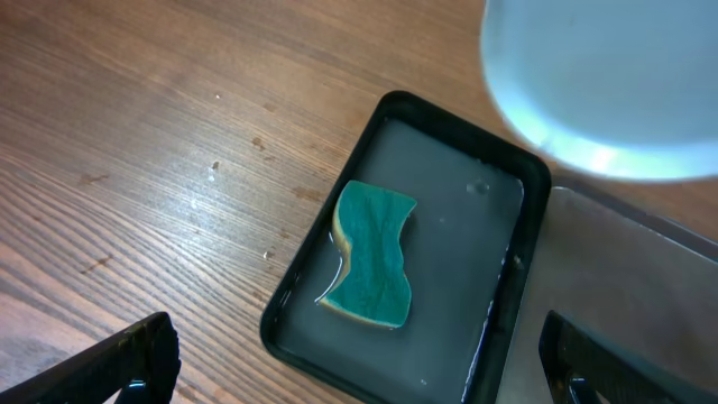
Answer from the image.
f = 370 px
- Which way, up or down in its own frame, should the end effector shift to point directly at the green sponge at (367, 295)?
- Down.
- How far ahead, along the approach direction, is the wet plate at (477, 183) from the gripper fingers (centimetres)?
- 28.0 cm.
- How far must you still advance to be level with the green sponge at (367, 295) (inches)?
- 6.3 in.
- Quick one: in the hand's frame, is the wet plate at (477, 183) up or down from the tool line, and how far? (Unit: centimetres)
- 7.7 cm down.
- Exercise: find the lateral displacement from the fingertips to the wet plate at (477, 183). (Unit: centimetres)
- 12.3 cm to the right.
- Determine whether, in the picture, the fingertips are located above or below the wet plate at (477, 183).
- Below.
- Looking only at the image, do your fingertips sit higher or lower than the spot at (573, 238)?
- Lower.
